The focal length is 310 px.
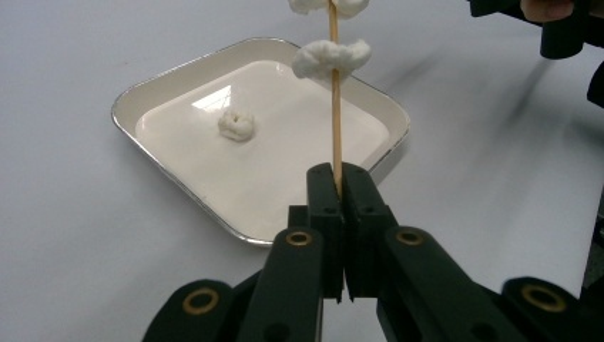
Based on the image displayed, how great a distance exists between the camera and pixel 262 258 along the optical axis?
153 mm

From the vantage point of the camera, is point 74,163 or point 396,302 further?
point 74,163

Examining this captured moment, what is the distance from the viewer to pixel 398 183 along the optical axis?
0.645 feet

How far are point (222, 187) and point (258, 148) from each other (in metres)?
0.04

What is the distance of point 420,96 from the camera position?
26.3 centimetres

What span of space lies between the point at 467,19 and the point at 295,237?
0.43 m

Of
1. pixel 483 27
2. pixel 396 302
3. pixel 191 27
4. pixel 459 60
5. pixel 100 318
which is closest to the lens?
pixel 396 302

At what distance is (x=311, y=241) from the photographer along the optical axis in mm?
67

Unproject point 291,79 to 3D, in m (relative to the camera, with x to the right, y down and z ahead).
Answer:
(-0.009, -0.075, 0.252)

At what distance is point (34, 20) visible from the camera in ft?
0.87

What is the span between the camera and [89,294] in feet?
0.44

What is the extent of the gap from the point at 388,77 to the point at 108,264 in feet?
0.82

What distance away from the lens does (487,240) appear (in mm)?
176

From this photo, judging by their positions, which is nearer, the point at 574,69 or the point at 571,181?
the point at 571,181

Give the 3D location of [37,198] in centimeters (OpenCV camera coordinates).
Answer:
(-13.8, 1.4, 15.9)

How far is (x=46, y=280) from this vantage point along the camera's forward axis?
0.14 metres

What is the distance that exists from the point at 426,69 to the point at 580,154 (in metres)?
0.14
